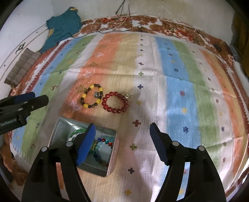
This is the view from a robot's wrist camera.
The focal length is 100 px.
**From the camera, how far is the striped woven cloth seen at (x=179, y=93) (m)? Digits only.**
0.267

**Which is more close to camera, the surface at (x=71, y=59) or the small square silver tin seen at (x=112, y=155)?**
small square silver tin seen at (x=112, y=155)

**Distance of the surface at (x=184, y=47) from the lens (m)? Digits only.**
0.430

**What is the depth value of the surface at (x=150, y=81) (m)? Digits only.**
0.291

